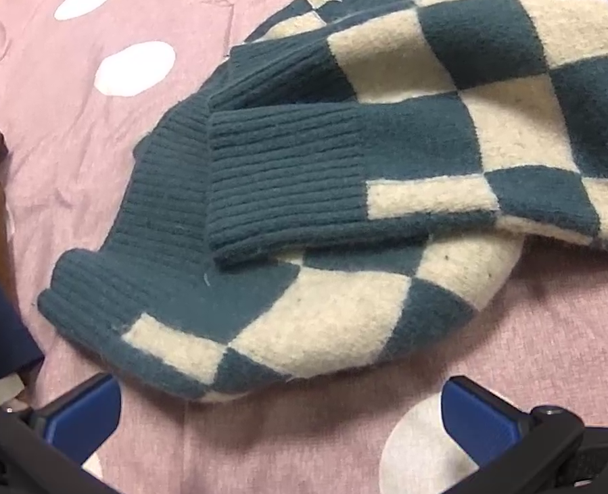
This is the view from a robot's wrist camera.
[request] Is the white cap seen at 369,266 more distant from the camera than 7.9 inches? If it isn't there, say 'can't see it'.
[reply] can't see it
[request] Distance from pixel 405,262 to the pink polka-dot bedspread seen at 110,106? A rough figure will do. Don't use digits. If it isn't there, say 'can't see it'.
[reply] eleven inches
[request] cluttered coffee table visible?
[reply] no
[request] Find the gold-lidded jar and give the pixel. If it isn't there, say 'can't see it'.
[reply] can't see it
